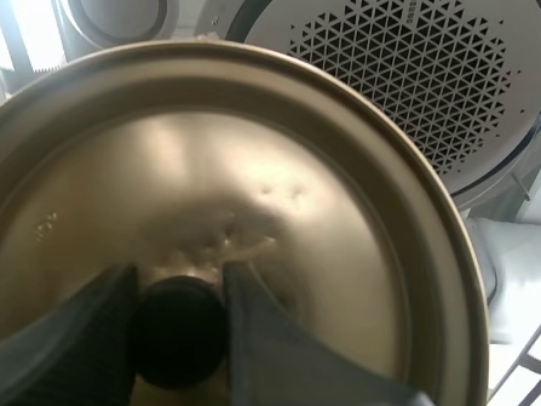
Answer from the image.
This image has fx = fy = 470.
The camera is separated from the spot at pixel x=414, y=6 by 0.984 m.
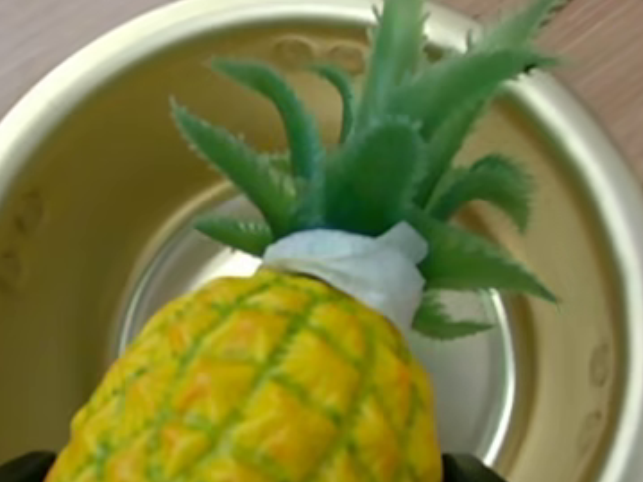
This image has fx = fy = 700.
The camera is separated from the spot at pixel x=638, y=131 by 0.230 m.
